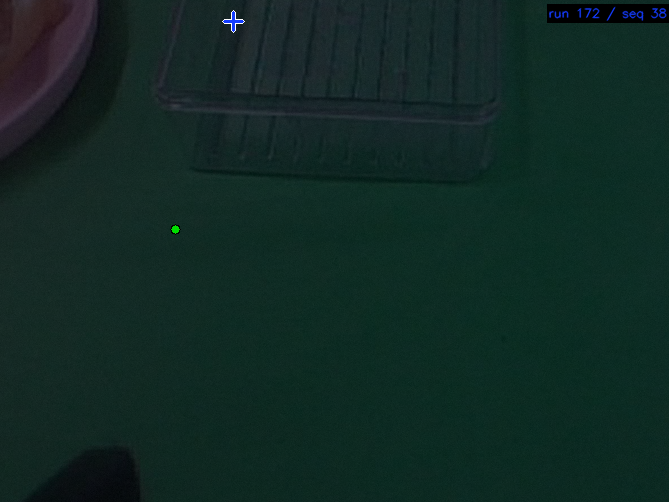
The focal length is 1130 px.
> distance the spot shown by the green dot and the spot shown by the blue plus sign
It's about 0.120 meters.
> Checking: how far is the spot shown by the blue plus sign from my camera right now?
Roughly 0.517 meters from the viewpoint.
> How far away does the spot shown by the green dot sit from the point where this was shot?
About 0.446 meters.
